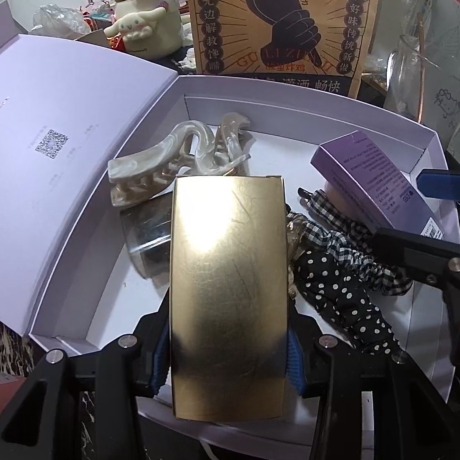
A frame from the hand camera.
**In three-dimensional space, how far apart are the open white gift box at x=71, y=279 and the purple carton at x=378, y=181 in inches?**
7.4 inches

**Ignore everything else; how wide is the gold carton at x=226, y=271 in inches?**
1.7 inches

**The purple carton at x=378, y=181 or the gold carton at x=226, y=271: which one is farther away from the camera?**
The purple carton

